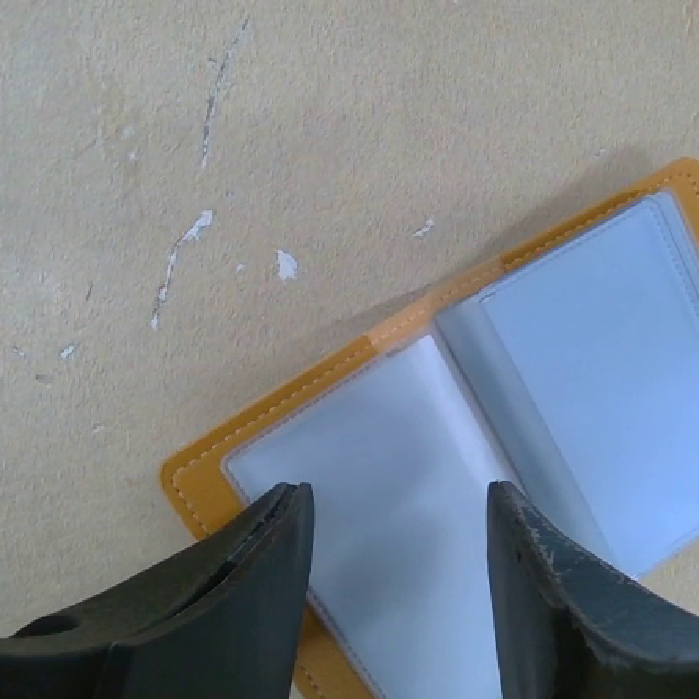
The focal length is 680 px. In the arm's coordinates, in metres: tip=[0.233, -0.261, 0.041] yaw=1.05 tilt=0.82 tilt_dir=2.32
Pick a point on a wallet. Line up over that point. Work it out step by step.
Wallet: pixel (567, 376)
Spot straight below the gripper: (378, 481)
Gap right in the image ~ 0.049 m
Gap up in the image ~ 0.026 m
Image right, in the arm's axes = (cos(yaw), sin(yaw)) = (cos(1.05), sin(1.05)) = (0.498, 0.867)
Image up, in the arm's axes = (-sin(yaw), cos(yaw)) = (-0.867, 0.498)
Move = gap right * image right + gap up * image up = 0.049 * (0.498, 0.867) + 0.026 * (-0.867, 0.498) = (0.002, 0.055) m
Target = tip + move = (0.233, -0.261) + (0.002, 0.055) = (0.235, -0.206) m
Length of the move = sqrt(0.002**2 + 0.055**2) = 0.055 m
Lined up already (within 0.02 m)? 0.055 >= 0.02, so no
